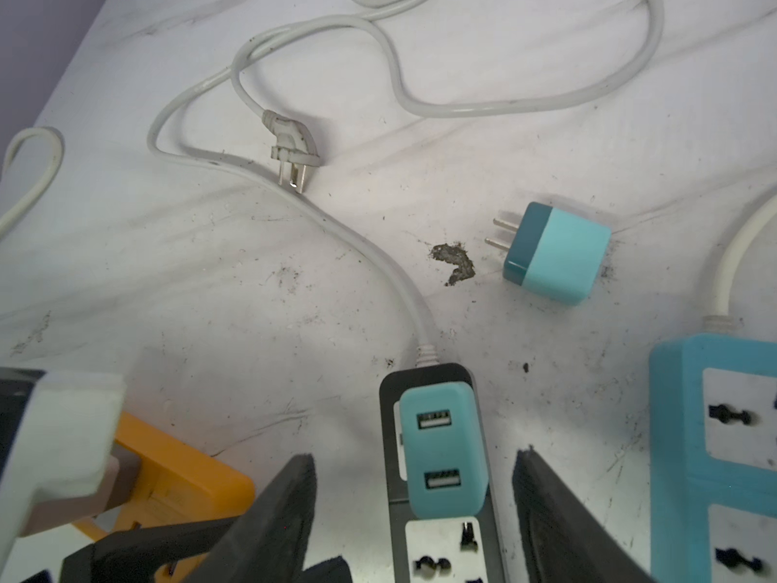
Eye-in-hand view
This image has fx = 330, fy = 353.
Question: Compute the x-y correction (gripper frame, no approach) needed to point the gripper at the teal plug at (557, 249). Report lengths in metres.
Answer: right 0.080 metres; up 0.023 metres

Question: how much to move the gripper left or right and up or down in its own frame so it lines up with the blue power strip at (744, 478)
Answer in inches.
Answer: right 5.2 inches; down 1.4 inches

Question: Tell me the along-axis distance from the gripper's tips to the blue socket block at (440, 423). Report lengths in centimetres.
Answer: 2.2 centimetres

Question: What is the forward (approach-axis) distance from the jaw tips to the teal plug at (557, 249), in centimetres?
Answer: 10.0 centimetres

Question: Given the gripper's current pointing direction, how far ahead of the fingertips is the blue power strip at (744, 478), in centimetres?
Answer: 1.9 centimetres

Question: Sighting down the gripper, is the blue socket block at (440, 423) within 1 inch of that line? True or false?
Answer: true

